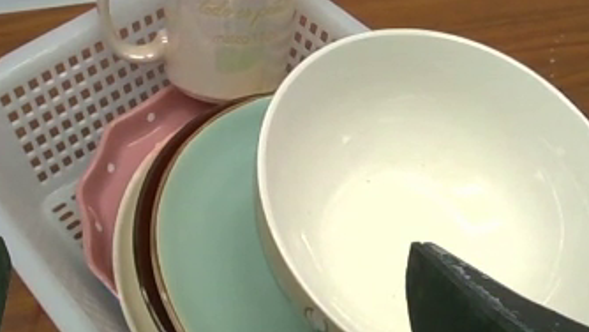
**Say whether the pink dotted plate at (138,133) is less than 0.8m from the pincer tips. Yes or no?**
Yes.

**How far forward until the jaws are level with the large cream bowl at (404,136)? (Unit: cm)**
Approximately 17.5cm.

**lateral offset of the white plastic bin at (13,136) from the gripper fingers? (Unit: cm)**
Left by 14.1cm.

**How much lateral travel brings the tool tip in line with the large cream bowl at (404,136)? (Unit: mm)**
Right by 99mm.

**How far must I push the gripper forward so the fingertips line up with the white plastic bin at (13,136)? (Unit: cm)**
Approximately 22.6cm.

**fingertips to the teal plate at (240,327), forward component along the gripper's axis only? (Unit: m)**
Approximately 0.081m.

